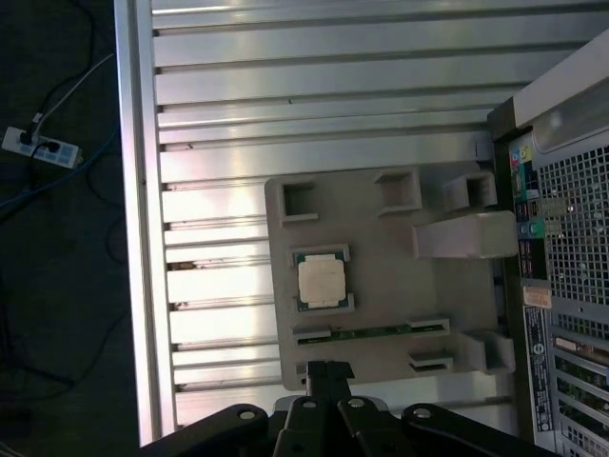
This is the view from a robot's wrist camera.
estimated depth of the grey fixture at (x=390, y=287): 0.37 m
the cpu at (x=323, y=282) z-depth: 0.35 m
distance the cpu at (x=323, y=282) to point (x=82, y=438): 1.19 m
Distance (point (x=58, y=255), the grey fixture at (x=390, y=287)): 1.13 m
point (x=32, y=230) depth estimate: 1.13 m
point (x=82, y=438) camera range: 1.13 m
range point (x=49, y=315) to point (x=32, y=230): 0.26 m
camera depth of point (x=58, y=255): 1.14 m
